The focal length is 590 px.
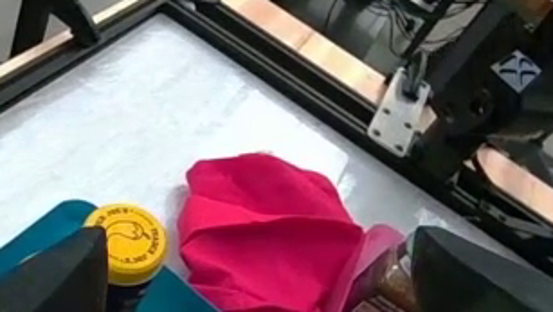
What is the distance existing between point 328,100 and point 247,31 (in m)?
0.134

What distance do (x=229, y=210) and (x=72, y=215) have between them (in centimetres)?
13.9

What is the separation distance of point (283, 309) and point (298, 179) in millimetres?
149

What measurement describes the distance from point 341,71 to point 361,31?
6.464 feet

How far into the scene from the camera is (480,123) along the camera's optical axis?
2.056 ft

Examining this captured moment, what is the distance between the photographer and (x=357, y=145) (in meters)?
0.690

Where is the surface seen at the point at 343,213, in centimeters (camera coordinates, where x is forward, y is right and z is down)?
(54.3, 5.9, 5.2)

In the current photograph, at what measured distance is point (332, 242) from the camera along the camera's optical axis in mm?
506

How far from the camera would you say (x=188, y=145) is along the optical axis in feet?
1.843

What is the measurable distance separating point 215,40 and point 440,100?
0.871 feet

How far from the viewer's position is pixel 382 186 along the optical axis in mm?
659

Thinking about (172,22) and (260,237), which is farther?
(172,22)

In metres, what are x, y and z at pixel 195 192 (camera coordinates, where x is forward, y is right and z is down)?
(0.497, -0.071, 0.031)

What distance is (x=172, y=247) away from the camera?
472 mm

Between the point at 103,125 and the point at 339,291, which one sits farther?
the point at 103,125

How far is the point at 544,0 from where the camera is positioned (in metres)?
1.513

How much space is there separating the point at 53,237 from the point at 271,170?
0.707 feet

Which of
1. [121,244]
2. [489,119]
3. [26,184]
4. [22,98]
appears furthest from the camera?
[489,119]

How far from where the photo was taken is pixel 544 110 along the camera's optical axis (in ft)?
1.996

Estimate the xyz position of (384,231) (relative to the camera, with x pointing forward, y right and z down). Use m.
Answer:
(0.495, 0.087, 0.062)

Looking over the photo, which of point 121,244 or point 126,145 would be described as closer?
point 121,244

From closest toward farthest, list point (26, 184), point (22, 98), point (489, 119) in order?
point (26, 184), point (22, 98), point (489, 119)

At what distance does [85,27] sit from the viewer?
0.564 meters
